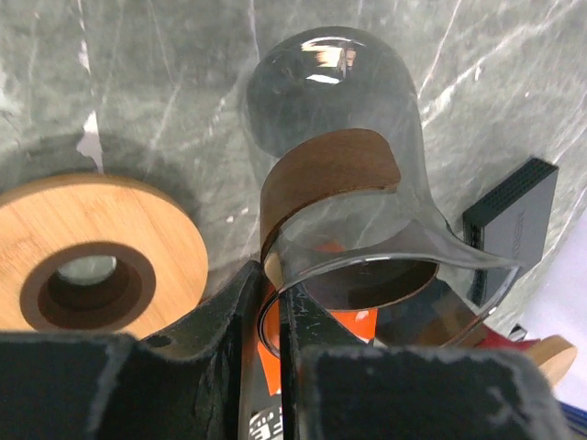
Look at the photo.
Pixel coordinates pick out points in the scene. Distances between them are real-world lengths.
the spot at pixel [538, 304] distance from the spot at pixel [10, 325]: 75.8cm
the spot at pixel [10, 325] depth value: 18.0cm
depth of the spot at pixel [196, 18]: 17.6cm
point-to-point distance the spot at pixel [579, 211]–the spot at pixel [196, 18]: 57.1cm
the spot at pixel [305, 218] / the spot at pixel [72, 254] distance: 12.2cm
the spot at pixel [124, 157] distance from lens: 19.2cm
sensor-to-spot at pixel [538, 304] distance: 68.6cm
